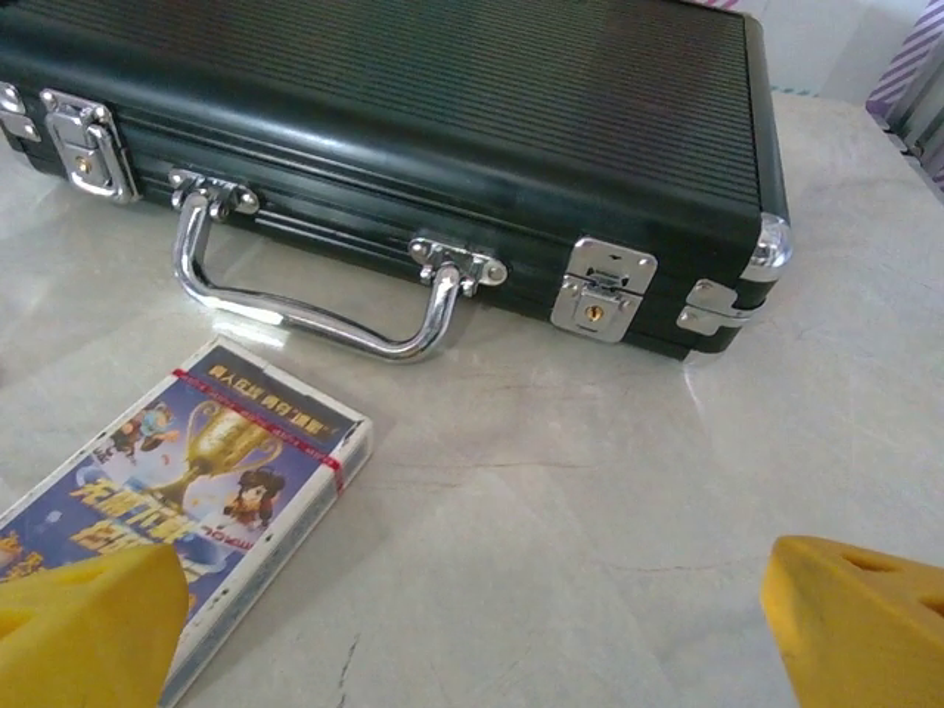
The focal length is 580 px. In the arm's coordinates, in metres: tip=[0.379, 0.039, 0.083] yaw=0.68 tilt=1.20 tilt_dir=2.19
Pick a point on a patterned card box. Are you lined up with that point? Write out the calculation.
Patterned card box: pixel (191, 488)
Going straight down, the gripper lands at: (435, 682)
Gap right in the image ≈ -0.067 m
Gap up in the image ≈ 0.038 m
Image right, in the arm's axes = (cos(yaw), sin(yaw)) = (cos(0.68), sin(0.68)) = (0.778, 0.629)
Image up, in the arm's axes = (-sin(yaw), cos(yaw)) = (-0.629, 0.778)
Move = gap right * image right + gap up * image up = -0.067 * (0.778, 0.629) + 0.038 * (-0.629, 0.778) = (-0.076, -0.013) m
Target = tip + move = (0.379, 0.039) + (-0.076, -0.013) = (0.303, 0.026) m
Length of the move = sqrt((-0.076)^2 + (-0.013)^2) = 0.077 m
Lined up (within 0.02 m)? 0.077 >= 0.02, so no
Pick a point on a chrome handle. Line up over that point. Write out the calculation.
Chrome handle: pixel (298, 309)
Going straight down, the gripper lands at: (435, 682)
Gap right in the image ≈ -0.053 m
Gap up in the image ≈ 0.112 m
Image right, in the arm's axes = (cos(yaw), sin(yaw)) = (cos(0.68), sin(0.68)) = (0.778, 0.629)
Image up, in the arm's axes = (-sin(yaw), cos(yaw)) = (-0.629, 0.778)
Move = gap right * image right + gap up * image up = -0.053 * (0.778, 0.629) + 0.112 * (-0.629, 0.778) = (-0.112, 0.054) m
Target = tip + move = (0.379, 0.039) + (-0.112, 0.054) = (0.267, 0.093) m
Length of the move = sqrt((-0.112)^2 + 0.054^2) = 0.124 m
Lined up already (within 0.02 m)? 0.124 >= 0.02, so no
